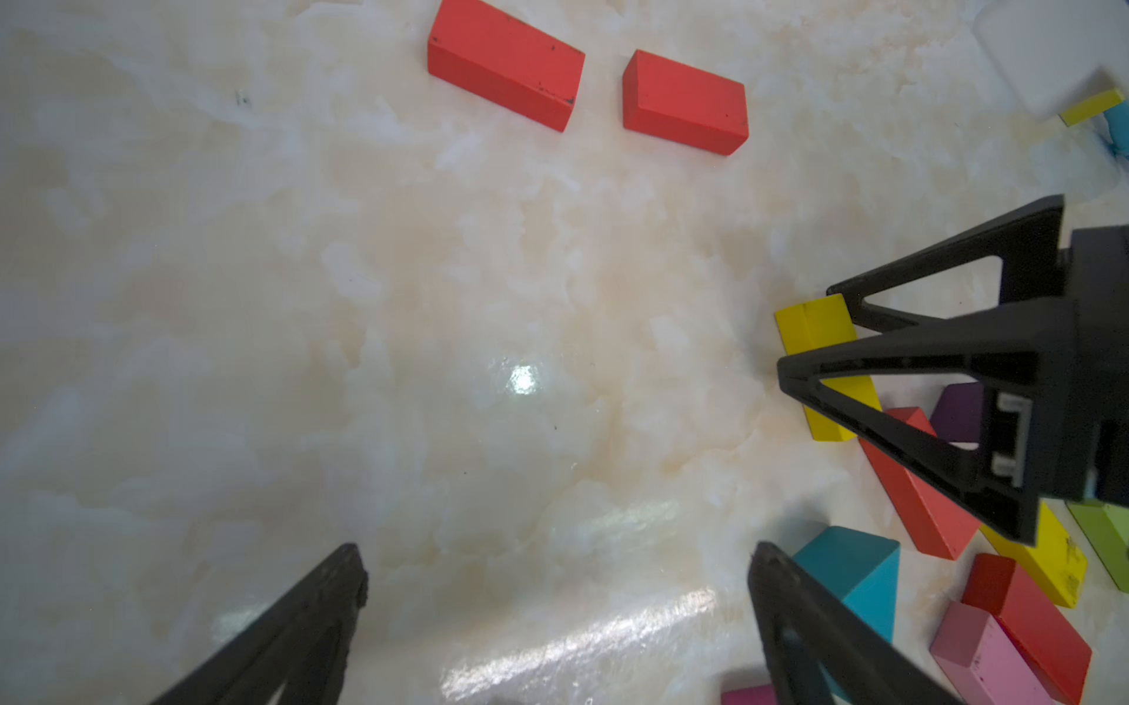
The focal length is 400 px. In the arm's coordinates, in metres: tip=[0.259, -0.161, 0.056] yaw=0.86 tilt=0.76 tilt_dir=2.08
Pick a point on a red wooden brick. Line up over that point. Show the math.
Red wooden brick: at (1001, 588)
Where the gripper would land: (518, 528)
Error right in the picture ≈ 0.228 m
Error up in the picture ≈ -0.037 m
Picture right, in the arm's axes = (cos(yaw), sin(yaw)) = (cos(0.86), sin(0.86)) = (0.652, 0.758)
Picture up, in the arm's axes = (-sin(yaw), cos(yaw)) = (-0.758, 0.652)
Move = error right × picture right + error up × picture up = 0.228 × (0.652, 0.758) + (-0.037) × (-0.758, 0.652) = (0.177, 0.149) m
New position = tip + move = (0.259, -0.161) + (0.177, 0.149) = (0.436, -0.012) m
Length of the move = √(0.177² + 0.149²) = 0.231 m
Lined up before the move (within 0.02 m)? 0.231 ≥ 0.02, so no
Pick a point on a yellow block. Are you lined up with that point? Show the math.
Yellow block: at (813, 324)
Where the gripper would land: (518, 528)
Error right in the picture ≈ 0.126 m
Error up in the picture ≈ 0.074 m
Picture right, in the arm's axes = (cos(yaw), sin(yaw)) = (cos(0.86), sin(0.86)) = (0.652, 0.758)
Picture up, in the arm's axes = (-sin(yaw), cos(yaw)) = (-0.758, 0.652)
Move = error right × picture right + error up × picture up = 0.126 × (0.652, 0.758) + 0.074 × (-0.758, 0.652) = (0.026, 0.144) m
New position = tip + move = (0.259, -0.161) + (0.026, 0.144) = (0.285, -0.017) m
Length of the move = √(0.026² + 0.144²) = 0.146 m
Lined up (within 0.02 m)? 0.146 ≥ 0.02, so no
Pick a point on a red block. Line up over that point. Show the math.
Red block: at (488, 52)
Where the gripper would land: (518, 528)
Error right in the picture ≈ -0.019 m
Error up in the picture ≈ 0.166 m
Picture right, in the arm's axes = (cos(yaw), sin(yaw)) = (cos(0.86), sin(0.86)) = (0.652, 0.758)
Picture up, in the arm's axes = (-sin(yaw), cos(yaw)) = (-0.758, 0.652)
Move = error right × picture right + error up × picture up = -0.019 × (0.652, 0.758) + 0.166 × (-0.758, 0.652) = (-0.138, 0.094) m
New position = tip + move = (0.259, -0.161) + (-0.138, 0.094) = (0.121, -0.067) m
Length of the move = √((-0.138)² + 0.094²) = 0.167 m
Lined up before the move (within 0.02 m)? 0.167 ≥ 0.02, so no
